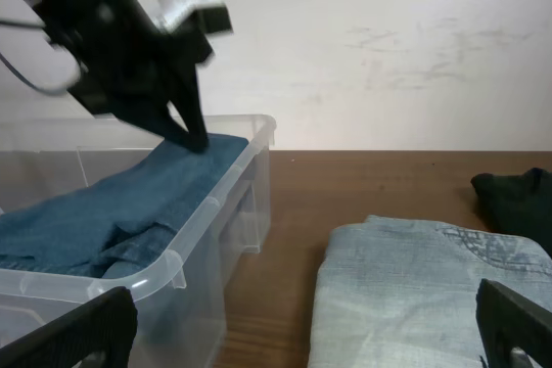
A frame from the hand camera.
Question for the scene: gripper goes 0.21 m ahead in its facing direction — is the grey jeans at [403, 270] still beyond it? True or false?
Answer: False.
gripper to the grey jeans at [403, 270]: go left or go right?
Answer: right
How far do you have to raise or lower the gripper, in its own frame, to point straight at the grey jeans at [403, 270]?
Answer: Down by 0.107 m.
